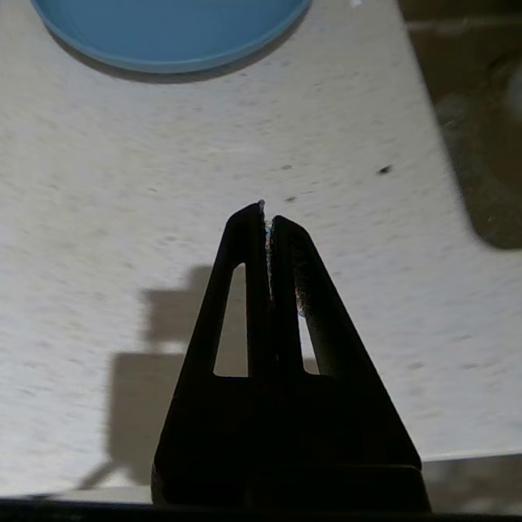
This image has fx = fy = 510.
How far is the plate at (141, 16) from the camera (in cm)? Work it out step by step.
Actual size ≈ 16.9 cm
Opposite edges: (39, 16), (302, 16)
Size in the image = 302 − 39 = 263 px
Distance from the camera = focal length × actual size ÷ size in the image = 510 × 16.9 ÷ 263 = 32.8 cm
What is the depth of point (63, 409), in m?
0.252
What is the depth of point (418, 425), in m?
0.242
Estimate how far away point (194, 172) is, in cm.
30.5
